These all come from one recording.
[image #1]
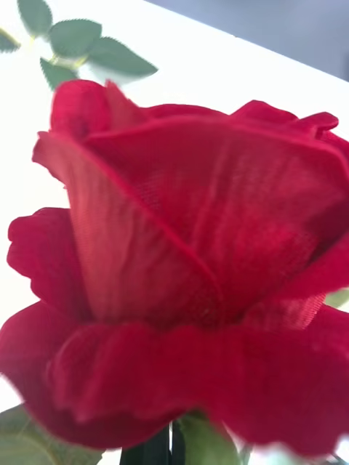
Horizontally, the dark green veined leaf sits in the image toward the left.
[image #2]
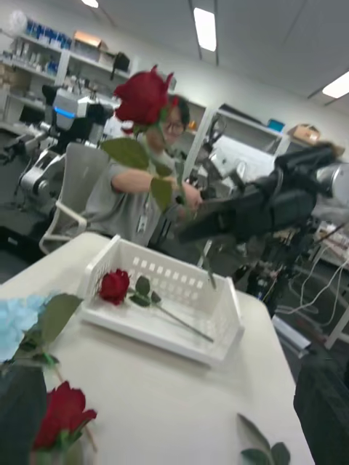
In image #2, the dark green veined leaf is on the right.
